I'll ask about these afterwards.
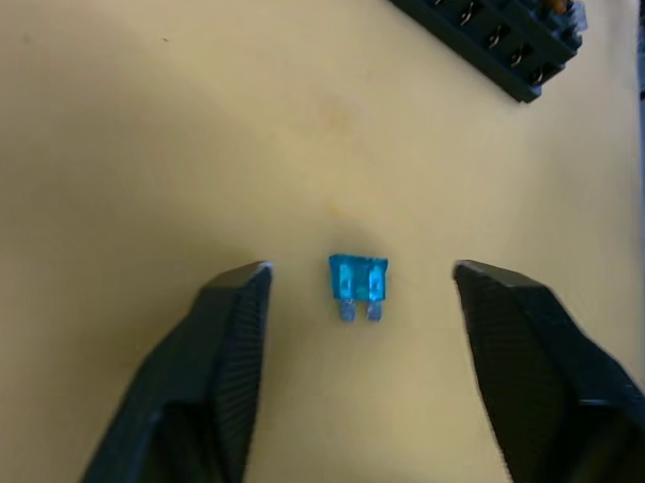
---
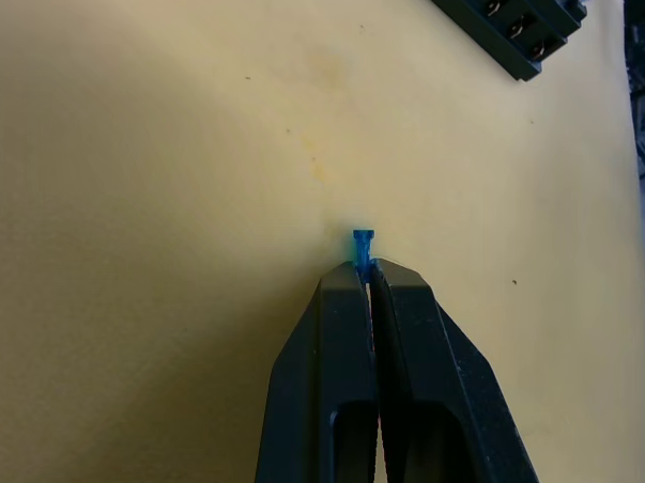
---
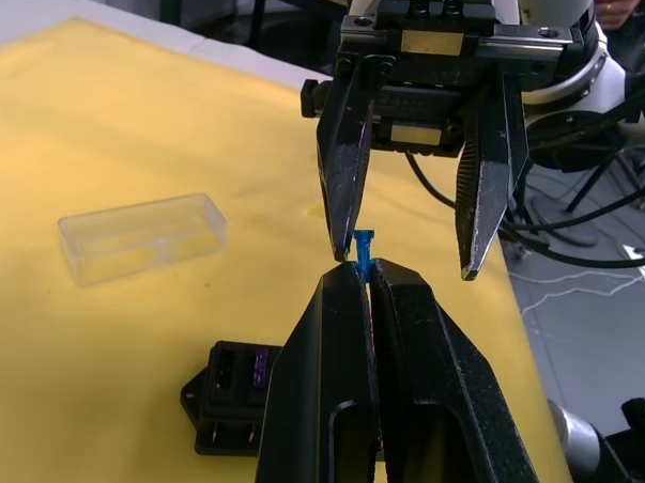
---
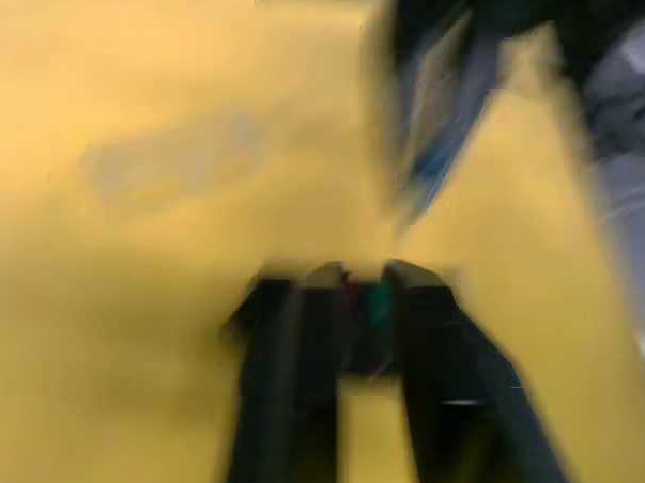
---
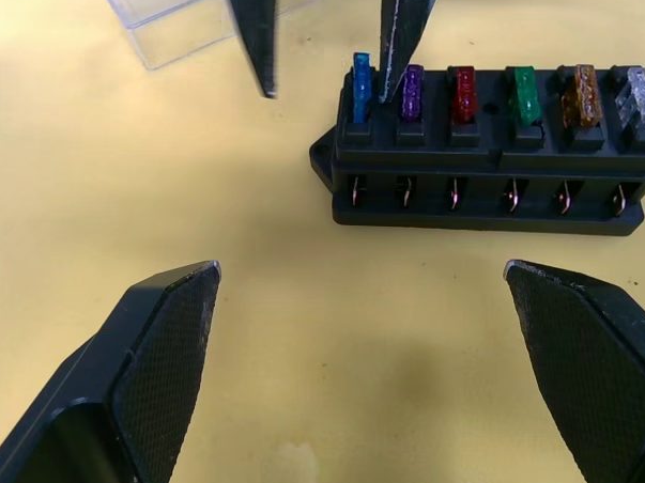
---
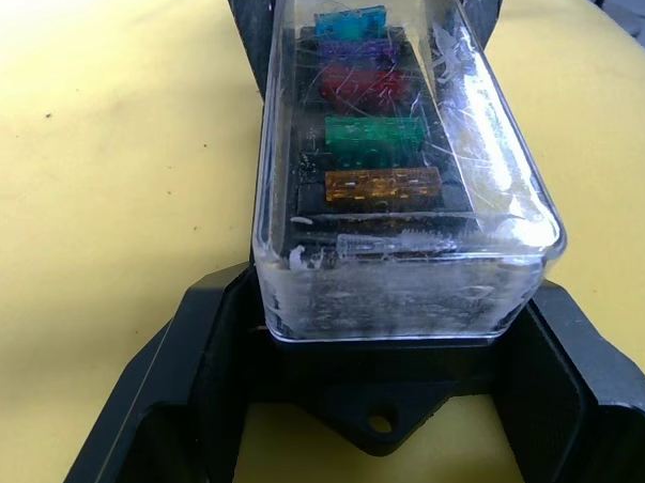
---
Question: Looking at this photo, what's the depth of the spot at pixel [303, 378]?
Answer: Around 7.3 centimeters

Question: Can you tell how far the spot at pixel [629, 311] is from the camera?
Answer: Around 9.2 centimeters

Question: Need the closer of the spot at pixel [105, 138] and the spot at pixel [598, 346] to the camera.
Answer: The spot at pixel [598, 346]

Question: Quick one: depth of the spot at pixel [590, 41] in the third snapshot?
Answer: Around 23.0 centimeters

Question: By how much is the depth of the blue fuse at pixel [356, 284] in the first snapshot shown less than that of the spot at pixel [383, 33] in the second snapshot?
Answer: 3.1 centimeters

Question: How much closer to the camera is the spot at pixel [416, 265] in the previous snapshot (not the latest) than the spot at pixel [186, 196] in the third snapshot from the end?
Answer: 11.2 centimeters

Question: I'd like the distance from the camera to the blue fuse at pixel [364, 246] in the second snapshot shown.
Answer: Around 10.2 centimeters

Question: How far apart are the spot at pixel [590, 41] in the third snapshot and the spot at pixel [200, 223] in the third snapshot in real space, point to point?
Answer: Around 26.6 centimeters

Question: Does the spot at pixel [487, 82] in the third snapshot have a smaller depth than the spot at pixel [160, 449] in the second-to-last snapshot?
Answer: No

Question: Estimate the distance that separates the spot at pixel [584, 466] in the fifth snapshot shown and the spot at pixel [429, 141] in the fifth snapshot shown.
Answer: Around 8.3 centimeters

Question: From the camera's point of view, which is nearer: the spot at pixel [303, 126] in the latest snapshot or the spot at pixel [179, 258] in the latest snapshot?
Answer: The spot at pixel [303, 126] in the latest snapshot

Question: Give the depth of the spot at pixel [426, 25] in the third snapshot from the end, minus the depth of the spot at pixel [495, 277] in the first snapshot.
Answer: 2.5 centimeters

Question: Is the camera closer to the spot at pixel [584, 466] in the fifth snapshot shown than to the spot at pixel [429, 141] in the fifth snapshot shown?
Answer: Yes

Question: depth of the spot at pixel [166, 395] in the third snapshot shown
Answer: Around 20.4 centimeters

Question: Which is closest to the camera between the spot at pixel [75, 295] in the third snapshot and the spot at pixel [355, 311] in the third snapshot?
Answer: The spot at pixel [355, 311] in the third snapshot

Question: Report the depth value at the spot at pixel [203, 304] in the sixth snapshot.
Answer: Around 6.9 centimeters

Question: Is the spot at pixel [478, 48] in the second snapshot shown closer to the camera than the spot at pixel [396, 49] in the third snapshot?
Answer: No

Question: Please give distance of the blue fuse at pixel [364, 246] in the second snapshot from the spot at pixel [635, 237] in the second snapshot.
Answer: Around 18.1 centimeters

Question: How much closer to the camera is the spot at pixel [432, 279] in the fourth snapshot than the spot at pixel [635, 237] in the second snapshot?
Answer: 11.8 centimeters

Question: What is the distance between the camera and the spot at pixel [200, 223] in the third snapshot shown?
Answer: Around 29.9 centimeters

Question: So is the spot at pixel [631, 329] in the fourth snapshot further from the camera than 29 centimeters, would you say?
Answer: No

